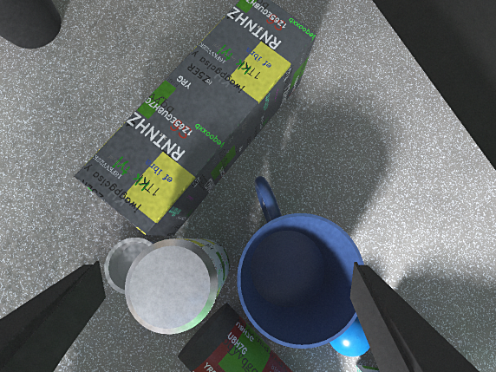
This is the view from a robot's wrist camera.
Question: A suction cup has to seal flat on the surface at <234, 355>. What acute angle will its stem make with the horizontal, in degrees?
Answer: 68 deg

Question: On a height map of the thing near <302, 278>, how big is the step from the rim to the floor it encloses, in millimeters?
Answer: 81 mm

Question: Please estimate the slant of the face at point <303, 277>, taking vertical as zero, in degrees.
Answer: 90 deg

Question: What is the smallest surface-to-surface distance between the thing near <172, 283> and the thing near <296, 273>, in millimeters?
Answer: 10 mm

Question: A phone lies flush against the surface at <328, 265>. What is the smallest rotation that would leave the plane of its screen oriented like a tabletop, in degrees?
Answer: 82 deg

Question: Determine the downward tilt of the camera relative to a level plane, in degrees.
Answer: 80 deg

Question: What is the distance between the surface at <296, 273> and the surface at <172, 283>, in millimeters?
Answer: 161 mm

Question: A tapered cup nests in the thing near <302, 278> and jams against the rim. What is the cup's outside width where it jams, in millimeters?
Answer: 92 mm

